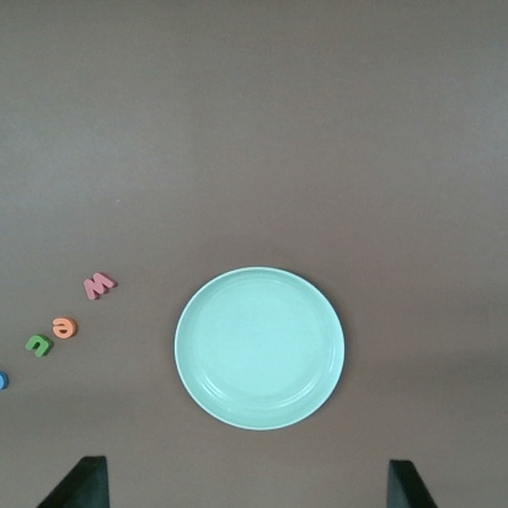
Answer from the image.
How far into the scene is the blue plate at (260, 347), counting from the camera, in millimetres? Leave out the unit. 575
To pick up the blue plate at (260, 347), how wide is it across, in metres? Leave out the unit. 0.197
